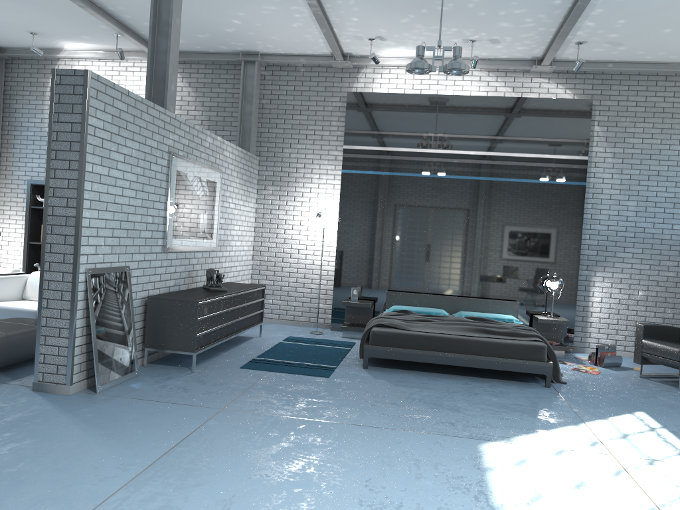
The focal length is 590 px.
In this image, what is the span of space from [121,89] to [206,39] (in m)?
3.63

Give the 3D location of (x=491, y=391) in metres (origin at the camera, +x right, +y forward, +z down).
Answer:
(1.44, 5.62, 1.30)

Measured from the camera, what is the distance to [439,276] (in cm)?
839

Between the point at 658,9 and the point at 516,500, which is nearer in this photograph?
the point at 516,500

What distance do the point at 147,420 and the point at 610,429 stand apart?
3516mm

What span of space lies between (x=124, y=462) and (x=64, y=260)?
188cm

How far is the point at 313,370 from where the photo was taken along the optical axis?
5.93m

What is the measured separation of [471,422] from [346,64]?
5700mm

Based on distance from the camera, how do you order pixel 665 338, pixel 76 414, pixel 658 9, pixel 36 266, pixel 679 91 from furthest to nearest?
pixel 36 266 → pixel 679 91 → pixel 665 338 → pixel 658 9 → pixel 76 414

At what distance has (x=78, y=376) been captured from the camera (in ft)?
15.3

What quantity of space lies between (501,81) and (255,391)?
5.79 metres

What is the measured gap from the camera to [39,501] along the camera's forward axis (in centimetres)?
280

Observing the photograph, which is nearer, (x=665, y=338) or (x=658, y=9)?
(x=658, y=9)

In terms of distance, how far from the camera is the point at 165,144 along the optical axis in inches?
229

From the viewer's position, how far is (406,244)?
846cm

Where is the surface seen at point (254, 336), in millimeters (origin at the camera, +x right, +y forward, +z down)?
(-1129, 7728, 1068)

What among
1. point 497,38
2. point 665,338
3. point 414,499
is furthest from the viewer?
point 497,38

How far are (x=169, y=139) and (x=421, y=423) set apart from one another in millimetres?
3674

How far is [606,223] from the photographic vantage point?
8.18m

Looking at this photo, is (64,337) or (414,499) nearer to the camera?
(414,499)

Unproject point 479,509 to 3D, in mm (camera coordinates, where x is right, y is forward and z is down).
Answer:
(723, 3047, 1318)

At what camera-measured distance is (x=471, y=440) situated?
13.6 feet

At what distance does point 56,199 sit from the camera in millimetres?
4539
